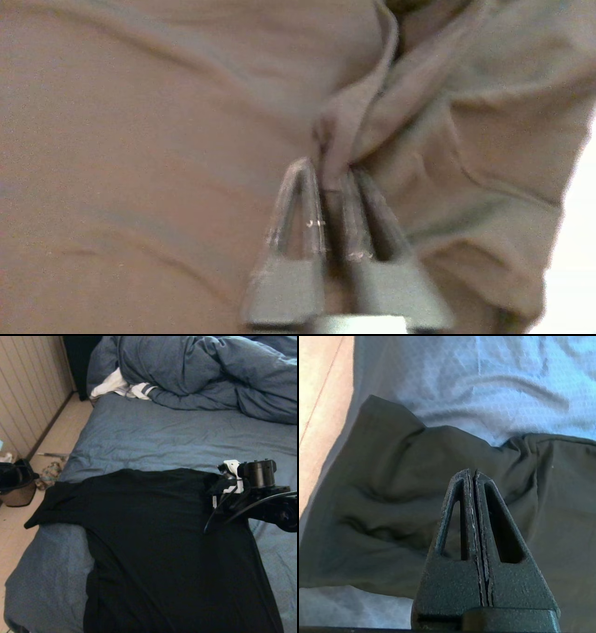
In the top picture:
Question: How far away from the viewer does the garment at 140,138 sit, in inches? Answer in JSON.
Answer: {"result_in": 7}

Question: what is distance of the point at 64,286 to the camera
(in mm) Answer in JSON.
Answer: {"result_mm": 182}

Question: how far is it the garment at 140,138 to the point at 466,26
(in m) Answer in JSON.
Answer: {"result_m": 0.19}

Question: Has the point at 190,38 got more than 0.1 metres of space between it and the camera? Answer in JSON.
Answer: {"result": true}

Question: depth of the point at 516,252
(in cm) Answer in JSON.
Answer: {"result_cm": 13}

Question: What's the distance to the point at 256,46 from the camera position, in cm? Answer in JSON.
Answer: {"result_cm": 18}

